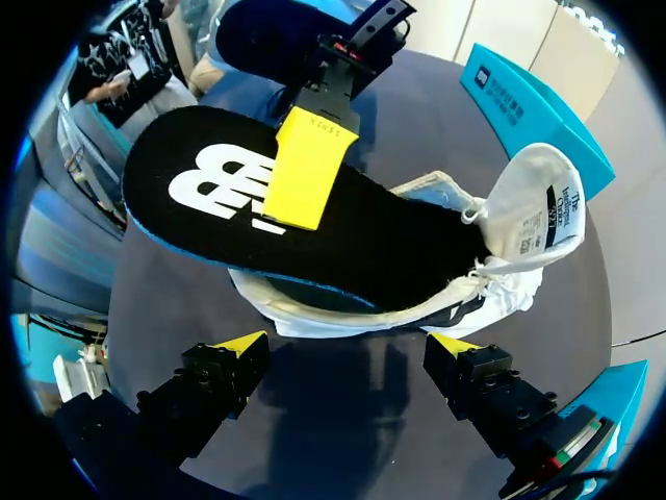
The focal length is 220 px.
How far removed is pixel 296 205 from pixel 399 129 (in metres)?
0.292

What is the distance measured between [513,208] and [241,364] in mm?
159

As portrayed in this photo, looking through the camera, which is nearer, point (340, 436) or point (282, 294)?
point (282, 294)

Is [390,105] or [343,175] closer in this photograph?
[343,175]

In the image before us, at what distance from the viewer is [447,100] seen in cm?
34.0

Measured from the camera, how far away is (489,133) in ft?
1.021

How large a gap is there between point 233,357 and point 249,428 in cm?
16.5

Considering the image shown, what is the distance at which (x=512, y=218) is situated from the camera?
0.345 feet

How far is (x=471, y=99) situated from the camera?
359 millimetres

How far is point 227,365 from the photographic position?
0.196 feet

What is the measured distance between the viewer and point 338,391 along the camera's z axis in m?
0.170

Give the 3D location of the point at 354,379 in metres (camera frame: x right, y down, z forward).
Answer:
(0.006, 0.111, 0.174)

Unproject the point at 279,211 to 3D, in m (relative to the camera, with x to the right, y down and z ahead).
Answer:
(-0.023, -0.015, 0.069)

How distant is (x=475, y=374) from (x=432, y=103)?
44.5 cm

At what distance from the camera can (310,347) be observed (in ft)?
0.599

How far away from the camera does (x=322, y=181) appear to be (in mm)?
71

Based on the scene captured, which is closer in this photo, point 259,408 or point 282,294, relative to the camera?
point 282,294
